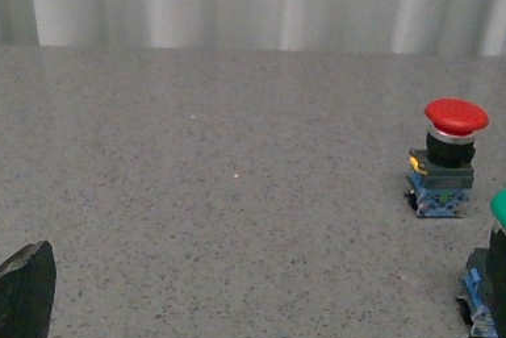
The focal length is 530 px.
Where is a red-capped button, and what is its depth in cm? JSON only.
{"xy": [455, 116], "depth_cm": 33.0}
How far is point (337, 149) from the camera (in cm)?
44.7
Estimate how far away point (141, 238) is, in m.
0.344
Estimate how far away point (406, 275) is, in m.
0.315
